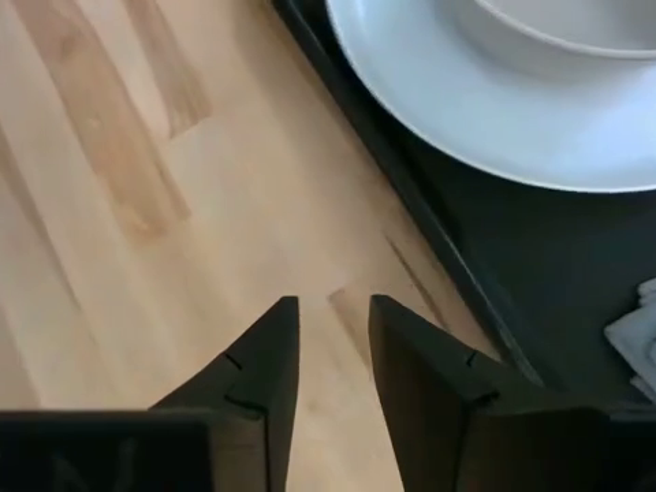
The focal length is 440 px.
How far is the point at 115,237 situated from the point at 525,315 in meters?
0.233

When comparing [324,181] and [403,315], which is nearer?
[403,315]

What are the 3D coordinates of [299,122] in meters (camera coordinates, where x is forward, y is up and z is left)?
(0.260, 0.072, 0.017)

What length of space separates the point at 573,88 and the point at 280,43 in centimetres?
16.4

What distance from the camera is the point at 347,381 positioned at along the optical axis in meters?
0.237

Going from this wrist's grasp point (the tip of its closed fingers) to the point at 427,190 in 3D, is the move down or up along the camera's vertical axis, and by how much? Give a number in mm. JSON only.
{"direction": "up", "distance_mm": 47}

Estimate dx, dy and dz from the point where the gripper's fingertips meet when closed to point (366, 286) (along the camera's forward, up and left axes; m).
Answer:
(0.133, -0.004, -0.017)

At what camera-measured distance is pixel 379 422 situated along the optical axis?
9.15 inches

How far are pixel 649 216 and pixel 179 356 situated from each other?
255 mm

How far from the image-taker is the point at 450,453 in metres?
0.068

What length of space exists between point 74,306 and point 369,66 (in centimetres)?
21.8

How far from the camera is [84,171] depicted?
0.270m

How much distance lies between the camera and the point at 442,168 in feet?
0.800

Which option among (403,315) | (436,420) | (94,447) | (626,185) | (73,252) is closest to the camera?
(94,447)

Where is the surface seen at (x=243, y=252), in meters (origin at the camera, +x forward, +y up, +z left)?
(0.252, -0.003, 0.048)

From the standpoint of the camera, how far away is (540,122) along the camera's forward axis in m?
0.237

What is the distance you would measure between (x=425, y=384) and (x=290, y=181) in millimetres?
194

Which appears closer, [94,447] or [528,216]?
[94,447]

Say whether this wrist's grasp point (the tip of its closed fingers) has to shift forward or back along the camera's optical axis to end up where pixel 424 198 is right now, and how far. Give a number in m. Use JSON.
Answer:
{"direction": "forward", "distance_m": 0.124}

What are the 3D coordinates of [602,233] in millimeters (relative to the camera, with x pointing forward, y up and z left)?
(230, 7, -137)

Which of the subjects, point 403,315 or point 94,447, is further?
point 403,315

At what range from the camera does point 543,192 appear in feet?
0.776

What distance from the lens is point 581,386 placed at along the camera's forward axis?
221 mm

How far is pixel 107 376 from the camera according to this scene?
25.0 centimetres

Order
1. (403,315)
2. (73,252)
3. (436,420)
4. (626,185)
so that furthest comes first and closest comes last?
(73,252) → (626,185) → (403,315) → (436,420)

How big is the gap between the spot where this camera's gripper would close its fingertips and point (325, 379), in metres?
0.139

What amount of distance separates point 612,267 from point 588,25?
13.1 cm
